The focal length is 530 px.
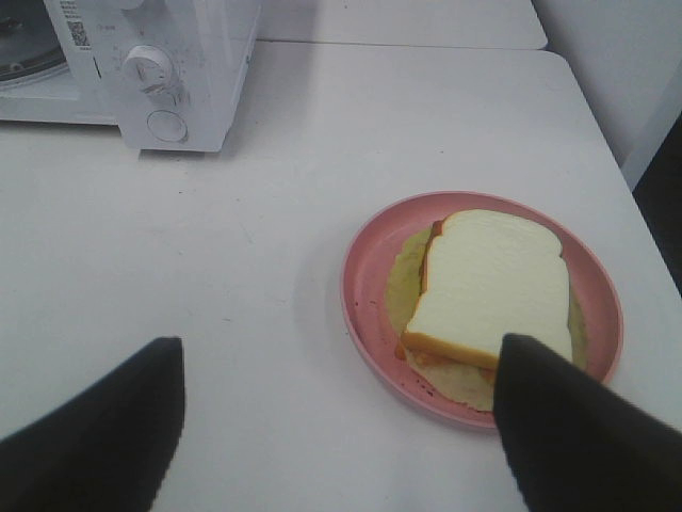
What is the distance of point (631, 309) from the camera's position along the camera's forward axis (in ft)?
1.412

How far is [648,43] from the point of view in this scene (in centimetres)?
53.4

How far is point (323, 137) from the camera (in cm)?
56.9

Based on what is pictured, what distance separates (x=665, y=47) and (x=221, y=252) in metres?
0.454

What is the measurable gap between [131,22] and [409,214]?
0.273 metres

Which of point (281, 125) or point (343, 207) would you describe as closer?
point (343, 207)

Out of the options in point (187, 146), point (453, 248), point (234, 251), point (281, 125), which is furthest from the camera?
point (281, 125)

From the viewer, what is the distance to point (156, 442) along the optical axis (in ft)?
0.331

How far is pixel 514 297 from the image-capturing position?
37.1 centimetres

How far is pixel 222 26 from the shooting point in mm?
500

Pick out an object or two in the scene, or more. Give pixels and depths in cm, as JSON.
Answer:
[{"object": "sandwich", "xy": [494, 280], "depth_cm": 38.0}, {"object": "round pink plate", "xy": [367, 282], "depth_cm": 43.2}]

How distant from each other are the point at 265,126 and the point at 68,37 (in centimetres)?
20.4

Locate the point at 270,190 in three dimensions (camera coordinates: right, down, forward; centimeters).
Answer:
(-6.8, -4.3, 51.3)

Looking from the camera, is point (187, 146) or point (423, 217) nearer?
point (423, 217)

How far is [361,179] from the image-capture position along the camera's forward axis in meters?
0.526

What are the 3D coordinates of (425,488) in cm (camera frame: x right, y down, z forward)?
(5.3, 15.8, 33.6)

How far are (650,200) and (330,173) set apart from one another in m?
0.363

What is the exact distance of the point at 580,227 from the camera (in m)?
0.490
